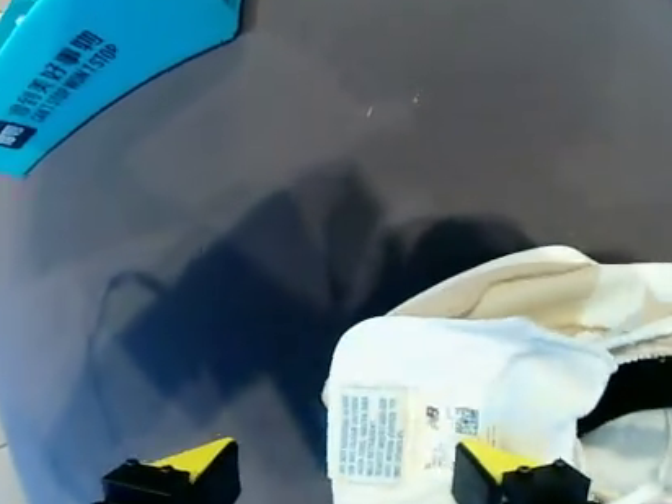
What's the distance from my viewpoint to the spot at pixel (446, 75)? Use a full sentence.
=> Measured from the camera, the spot at pixel (446, 75) is 181mm away.
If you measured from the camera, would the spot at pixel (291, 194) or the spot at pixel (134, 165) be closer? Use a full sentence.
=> Looking at the spot at pixel (291, 194) and the spot at pixel (134, 165), the camera sits closer to the spot at pixel (291, 194).
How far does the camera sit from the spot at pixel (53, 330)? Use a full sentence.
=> The range from the camera to the spot at pixel (53, 330) is 266mm.
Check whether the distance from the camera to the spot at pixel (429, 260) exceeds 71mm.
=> Yes.
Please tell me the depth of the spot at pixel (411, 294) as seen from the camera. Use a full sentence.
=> Along the camera's viewing axis, the spot at pixel (411, 294) is 177mm out.
